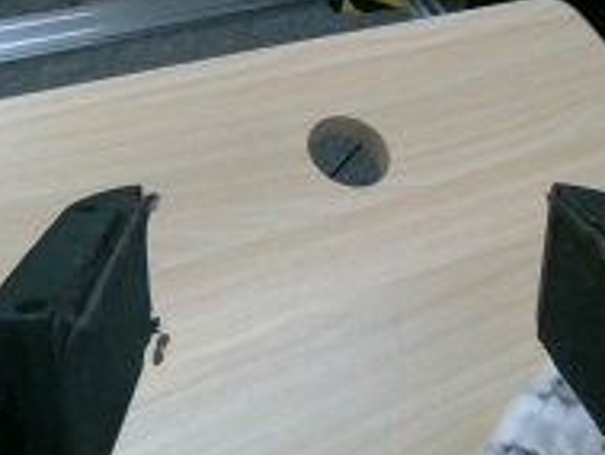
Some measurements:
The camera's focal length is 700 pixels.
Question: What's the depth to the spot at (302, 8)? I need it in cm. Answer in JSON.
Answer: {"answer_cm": 134.3}

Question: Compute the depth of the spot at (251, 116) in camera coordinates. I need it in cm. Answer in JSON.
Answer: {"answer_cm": 39.4}

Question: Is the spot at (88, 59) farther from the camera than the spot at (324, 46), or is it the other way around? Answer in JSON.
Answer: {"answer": "spot at (88, 59)"}

